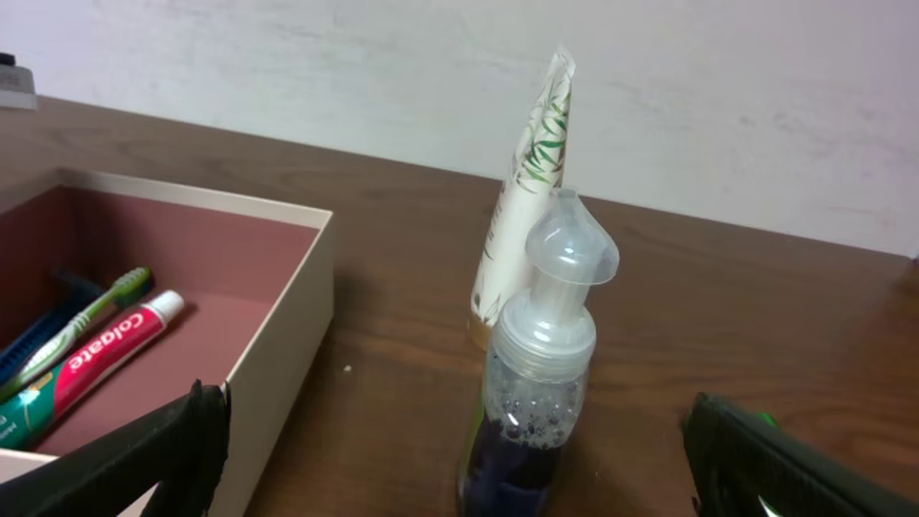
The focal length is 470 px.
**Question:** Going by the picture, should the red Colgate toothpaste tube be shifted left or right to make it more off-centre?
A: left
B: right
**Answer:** A

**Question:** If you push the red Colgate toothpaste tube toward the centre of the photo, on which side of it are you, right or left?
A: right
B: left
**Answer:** B

